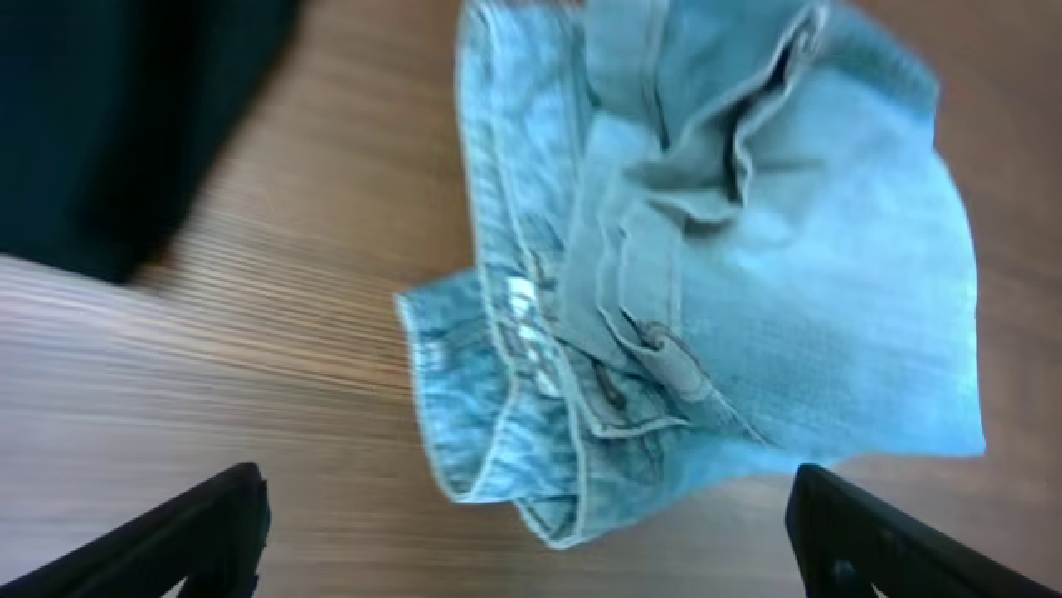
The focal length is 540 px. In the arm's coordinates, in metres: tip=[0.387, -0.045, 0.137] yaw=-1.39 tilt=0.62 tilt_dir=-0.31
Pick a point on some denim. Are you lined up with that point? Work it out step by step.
Denim: at (702, 329)
Where the gripper would land if lowered vertically: (426, 407)
Gap right in the image ≈ 0.120 m
Gap up in the image ≈ 0.034 m
Image right, in the arm's axes = (cos(yaw), sin(yaw)) = (cos(-1.39), sin(-1.39)) = (0.180, -0.984)
Image up, in the arm's axes = (-sin(yaw), cos(yaw)) = (0.984, 0.180)
Move = gap right × image right + gap up × image up = 0.120 × (0.180, -0.984) + 0.034 × (0.984, 0.180) = (0.055, -0.112) m
Target = tip + move = (0.387, -0.045) + (0.055, -0.112) = (0.442, -0.157) m
Distance to move = √(0.055² + (-0.112)²) = 0.125 m
Lined up (within 0.02 m)? 0.125 ≥ 0.02, so no
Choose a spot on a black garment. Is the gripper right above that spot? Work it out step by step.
Black garment: at (130, 73)
Where the gripper would land if lowered vertically: (426, 407)
Gap right in the image ≈ -0.102 m
Gap up in the image ≈ 0.113 m
Image right, in the arm's axes = (cos(yaw), sin(yaw)) = (cos(-1.39), sin(-1.39)) = (0.180, -0.984)
Image up, in the arm's axes = (-sin(yaw), cos(yaw)) = (0.984, 0.180)
Move = gap right × image right + gap up × image up = -0.102 × (0.180, -0.984) + 0.113 × (0.984, 0.180) = (0.093, 0.121) m
Target = tip + move = (0.387, -0.045) + (0.093, 0.121) = (0.480, 0.076) m
Distance to move = √(0.093² + 0.121²) = 0.153 m
Lined up (within 0.02 m)? 0.153 ≥ 0.02, so no
